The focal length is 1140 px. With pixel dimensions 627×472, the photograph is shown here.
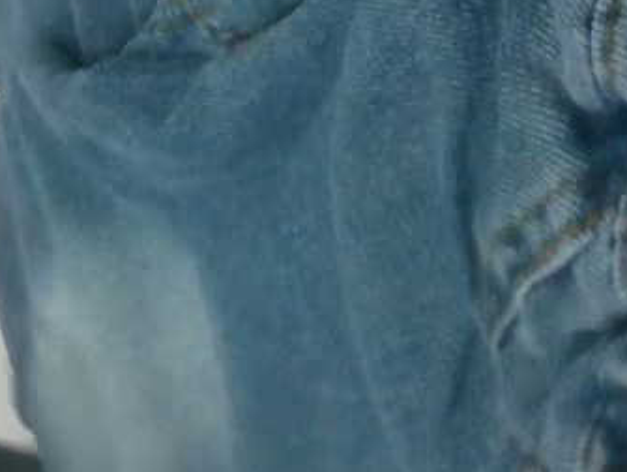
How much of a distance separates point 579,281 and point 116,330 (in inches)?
9.22

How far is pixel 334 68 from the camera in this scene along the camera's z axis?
229 millimetres

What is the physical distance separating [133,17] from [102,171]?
46 mm

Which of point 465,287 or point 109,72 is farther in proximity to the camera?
point 109,72

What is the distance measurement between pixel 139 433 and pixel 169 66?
0.140m

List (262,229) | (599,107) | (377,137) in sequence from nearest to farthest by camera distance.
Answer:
1. (599,107)
2. (377,137)
3. (262,229)

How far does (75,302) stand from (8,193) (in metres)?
0.060

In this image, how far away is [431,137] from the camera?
195 millimetres

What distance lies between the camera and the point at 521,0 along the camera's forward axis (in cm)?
17.1

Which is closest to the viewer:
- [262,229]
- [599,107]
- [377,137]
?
[599,107]

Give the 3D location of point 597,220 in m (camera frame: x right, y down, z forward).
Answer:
(0.040, -0.002, 0.164)

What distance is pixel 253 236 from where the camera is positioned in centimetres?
29.6

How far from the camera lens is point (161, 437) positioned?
1.205ft

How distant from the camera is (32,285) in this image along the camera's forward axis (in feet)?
1.381

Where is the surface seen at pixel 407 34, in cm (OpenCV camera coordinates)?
(1.6, -3.4, 19.4)

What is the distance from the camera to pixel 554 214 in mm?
172

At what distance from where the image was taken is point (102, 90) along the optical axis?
0.312 meters

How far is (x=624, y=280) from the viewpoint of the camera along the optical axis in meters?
0.159

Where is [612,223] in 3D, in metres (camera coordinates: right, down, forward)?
(0.042, -0.002, 0.161)

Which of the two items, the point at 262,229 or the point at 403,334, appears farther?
the point at 262,229

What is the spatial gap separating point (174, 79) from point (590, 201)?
0.147 m

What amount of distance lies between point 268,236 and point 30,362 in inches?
7.60
